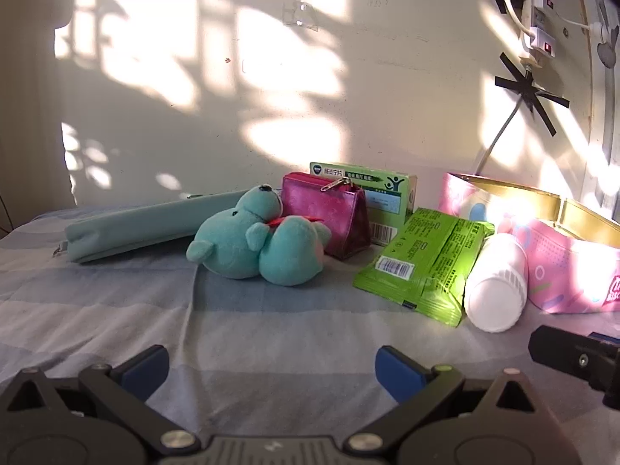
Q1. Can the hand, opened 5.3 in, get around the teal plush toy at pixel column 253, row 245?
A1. Yes.

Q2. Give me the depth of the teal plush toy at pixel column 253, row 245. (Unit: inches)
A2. 9.0 in.

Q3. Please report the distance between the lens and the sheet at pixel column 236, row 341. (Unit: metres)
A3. 0.201 m.

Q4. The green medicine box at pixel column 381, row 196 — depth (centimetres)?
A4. 31.3 cm.

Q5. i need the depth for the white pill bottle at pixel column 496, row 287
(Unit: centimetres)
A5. 17.8 cm.

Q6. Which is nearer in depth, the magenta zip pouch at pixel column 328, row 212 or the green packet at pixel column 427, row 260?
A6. The green packet.

